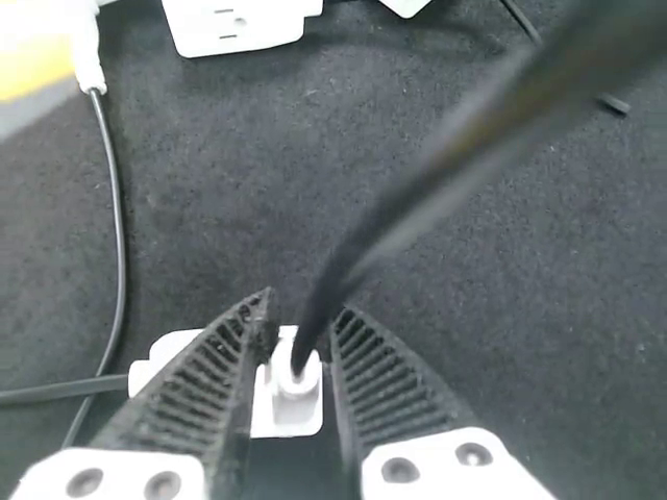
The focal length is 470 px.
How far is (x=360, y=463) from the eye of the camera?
7.4 cm

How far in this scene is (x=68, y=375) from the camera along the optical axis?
150 mm

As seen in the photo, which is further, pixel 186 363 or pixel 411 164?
pixel 411 164

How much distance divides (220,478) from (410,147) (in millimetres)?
135

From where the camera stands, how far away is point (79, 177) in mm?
167

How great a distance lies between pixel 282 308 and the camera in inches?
6.27

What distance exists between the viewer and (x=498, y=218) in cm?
17.2

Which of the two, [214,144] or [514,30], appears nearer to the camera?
[214,144]

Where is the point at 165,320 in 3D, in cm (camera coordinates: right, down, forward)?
(-5.3, 2.5, 15.6)

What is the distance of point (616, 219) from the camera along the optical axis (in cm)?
17.5

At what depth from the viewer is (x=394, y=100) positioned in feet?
0.60

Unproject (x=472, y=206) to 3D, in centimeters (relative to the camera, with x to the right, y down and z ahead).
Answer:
(5.3, -1.3, 17.3)

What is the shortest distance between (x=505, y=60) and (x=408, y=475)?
171mm

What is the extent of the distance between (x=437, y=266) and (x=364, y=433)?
9.4cm

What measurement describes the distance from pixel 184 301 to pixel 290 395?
57 millimetres

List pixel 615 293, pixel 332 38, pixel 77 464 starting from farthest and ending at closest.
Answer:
pixel 332 38
pixel 615 293
pixel 77 464

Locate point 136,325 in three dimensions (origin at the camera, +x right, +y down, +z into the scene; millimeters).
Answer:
(-63, 27, 155)

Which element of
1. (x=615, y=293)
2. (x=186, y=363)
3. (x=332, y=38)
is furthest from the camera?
(x=332, y=38)

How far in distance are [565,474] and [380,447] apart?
0.357 ft

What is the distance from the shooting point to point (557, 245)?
6.74 inches

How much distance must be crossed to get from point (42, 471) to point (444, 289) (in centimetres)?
12.7

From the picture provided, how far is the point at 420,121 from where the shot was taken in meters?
0.18
